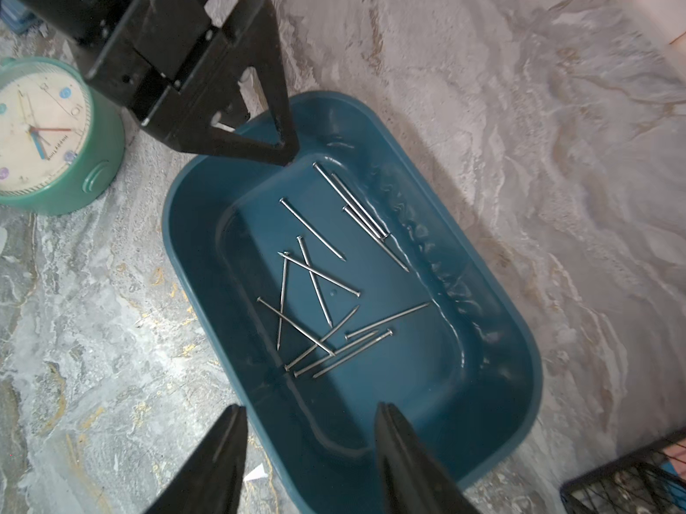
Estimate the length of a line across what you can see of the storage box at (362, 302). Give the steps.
Physical size: about 16.8 cm
Edge pixels: (231, 384), (467, 238)
Apparent size = sqrt((467 - 231)^2 + (384 - 238)^2) = 278 px
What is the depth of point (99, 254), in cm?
26.1
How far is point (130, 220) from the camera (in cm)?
26.6
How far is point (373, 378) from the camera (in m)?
0.229
